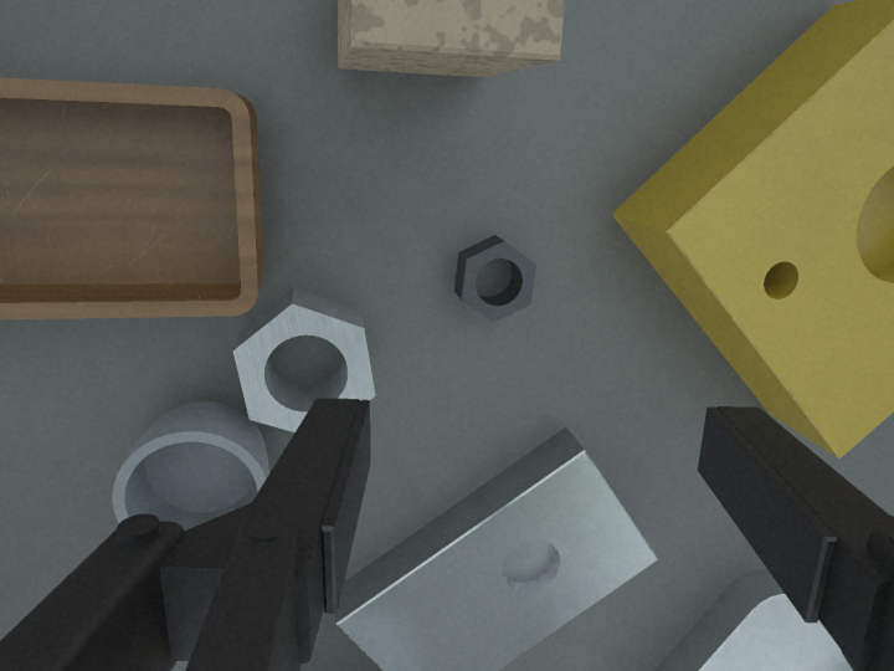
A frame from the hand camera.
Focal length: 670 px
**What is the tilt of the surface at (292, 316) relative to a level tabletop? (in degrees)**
1 deg

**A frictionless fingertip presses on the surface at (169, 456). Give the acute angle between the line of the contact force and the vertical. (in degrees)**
0 deg

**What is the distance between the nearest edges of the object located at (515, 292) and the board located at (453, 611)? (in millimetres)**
46 mm

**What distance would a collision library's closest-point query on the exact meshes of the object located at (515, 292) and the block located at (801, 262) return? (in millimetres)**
27 mm

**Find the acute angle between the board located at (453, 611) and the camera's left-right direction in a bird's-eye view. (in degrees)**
34 deg

